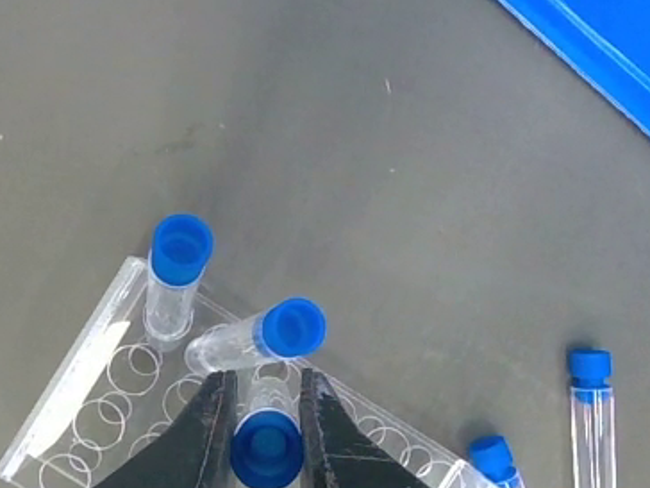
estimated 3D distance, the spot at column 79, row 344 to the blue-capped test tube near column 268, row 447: 12.1 centimetres
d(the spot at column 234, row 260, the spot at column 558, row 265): 11.1 centimetres
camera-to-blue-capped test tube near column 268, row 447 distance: 12.9 centimetres
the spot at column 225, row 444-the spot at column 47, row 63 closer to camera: the spot at column 225, row 444
